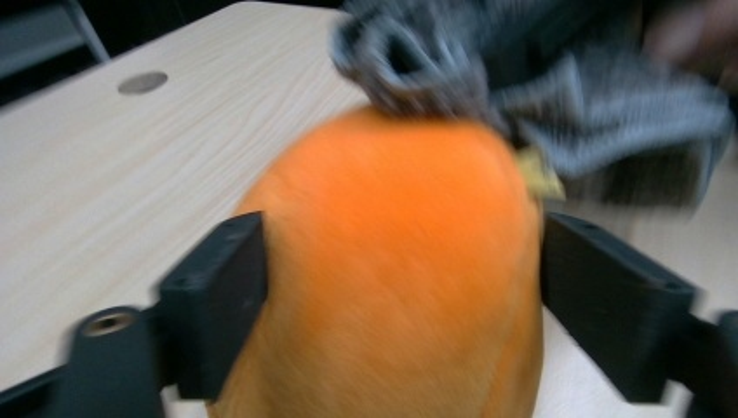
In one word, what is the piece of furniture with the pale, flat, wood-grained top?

Table

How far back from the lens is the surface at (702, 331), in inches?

2.5

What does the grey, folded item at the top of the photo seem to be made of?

It seems to be made of woven fabric.

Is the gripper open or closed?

The gripper is open, with its fingers spread apart on either side of the orange object.

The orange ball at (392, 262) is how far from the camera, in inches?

3.4

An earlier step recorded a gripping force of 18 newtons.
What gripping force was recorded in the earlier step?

18 newtons

